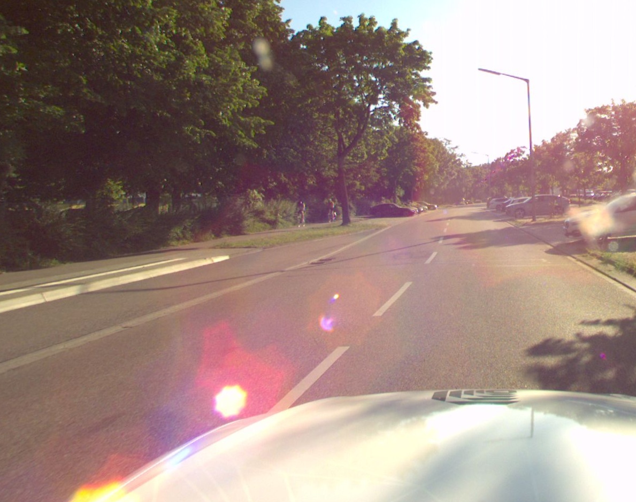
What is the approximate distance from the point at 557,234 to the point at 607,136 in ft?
48.2

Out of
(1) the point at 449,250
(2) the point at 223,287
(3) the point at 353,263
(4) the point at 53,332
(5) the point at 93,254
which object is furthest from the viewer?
(5) the point at 93,254

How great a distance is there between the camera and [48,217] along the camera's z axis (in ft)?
60.7

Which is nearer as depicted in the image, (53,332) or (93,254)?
(53,332)

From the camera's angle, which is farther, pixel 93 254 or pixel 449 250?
pixel 93 254

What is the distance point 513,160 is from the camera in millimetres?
48878

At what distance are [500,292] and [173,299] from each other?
616 cm

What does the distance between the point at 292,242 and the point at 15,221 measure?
8666 millimetres

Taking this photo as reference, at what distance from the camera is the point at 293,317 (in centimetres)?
794

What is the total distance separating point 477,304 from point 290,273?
23.5 feet

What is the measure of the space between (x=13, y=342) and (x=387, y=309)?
4.80 meters

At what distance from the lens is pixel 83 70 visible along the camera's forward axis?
15.8m

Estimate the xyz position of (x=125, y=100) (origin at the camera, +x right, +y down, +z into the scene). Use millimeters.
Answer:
(-5130, -4254, 16443)

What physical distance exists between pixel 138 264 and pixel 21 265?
295 cm

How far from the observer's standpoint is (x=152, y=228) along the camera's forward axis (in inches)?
888

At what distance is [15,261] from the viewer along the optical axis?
1708 centimetres

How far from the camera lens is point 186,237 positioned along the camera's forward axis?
2480 cm

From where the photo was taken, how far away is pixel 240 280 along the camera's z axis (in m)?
13.1

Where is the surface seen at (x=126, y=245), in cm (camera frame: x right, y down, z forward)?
(-626, -32, 2097)

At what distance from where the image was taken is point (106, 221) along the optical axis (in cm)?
2057

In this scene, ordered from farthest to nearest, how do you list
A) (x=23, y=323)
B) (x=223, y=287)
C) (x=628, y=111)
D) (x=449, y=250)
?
(x=628, y=111)
(x=449, y=250)
(x=223, y=287)
(x=23, y=323)

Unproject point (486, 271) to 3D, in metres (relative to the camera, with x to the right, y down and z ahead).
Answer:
(3.60, 0.49, 10.71)

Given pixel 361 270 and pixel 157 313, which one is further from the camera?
pixel 361 270
